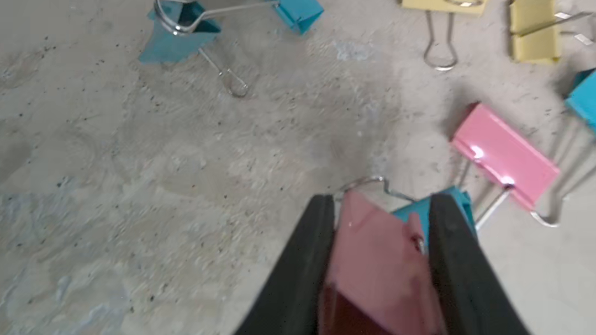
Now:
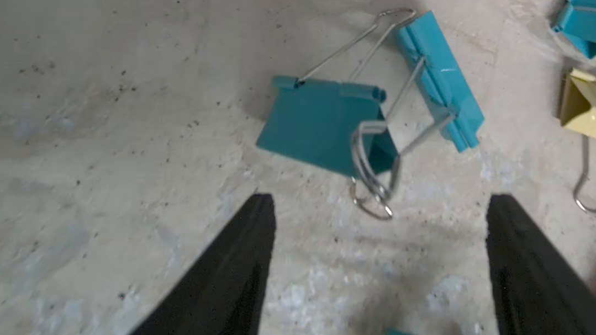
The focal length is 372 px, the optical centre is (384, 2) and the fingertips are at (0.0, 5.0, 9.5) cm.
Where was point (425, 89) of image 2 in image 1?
out of view
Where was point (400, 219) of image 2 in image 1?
[270, 100]
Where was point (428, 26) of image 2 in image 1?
out of view
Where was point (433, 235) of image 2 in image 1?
[301, 108]
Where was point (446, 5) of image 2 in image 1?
out of view
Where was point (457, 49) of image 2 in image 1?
out of view
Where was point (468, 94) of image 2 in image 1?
out of view
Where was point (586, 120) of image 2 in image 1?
out of view
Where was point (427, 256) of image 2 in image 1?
[297, 123]
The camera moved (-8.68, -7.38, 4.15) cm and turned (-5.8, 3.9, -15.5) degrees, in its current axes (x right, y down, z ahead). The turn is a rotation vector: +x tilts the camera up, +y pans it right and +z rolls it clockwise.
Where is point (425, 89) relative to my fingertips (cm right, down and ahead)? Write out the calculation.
Match in image 1: out of view, so can't triangulate
Estimated depth ≈ 14.6 cm
Right of the camera ≈ 1.6 cm
Down from the camera ≈ 3.2 cm
Offset = (right, down, depth) − fingertips = (1.6, 3.2, 14.6) − (0.0, 5.0, 9.5) = (1.6, -1.8, 5.1) cm
Between the fingers? no
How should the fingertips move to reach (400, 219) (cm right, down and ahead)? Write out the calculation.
Match in image 1: (270, 100)
Lens distortion: small
With the camera's turn undone = (270, 100) rotated by (5.8, -3.9, 15.5) degrees = (227, 26)
Parallax in y = 26 − 219 = -193 px
Pixels from centre = 26 − 2 = 24 px
Depth = (focal length × move down − pixels from centre × move ahead) ÷ parallax = (372 × (-7.38) − 24 × 4.15) ÷ (-193) = (-2745.36 − 99.6) ÷ (-193) = -2844.96 ÷ (-193) = 14.7 cm
Right of the camera ≈ 0.6 cm
Down from the camera ≈ 8.0 cm
Offset = (right, down, depth) − fingertips = (0.6, 8.0, 14.7) − (0.0, 5.0, 9.5) = (0.6, 3.0, 5.2) cm
Between the fingers? no
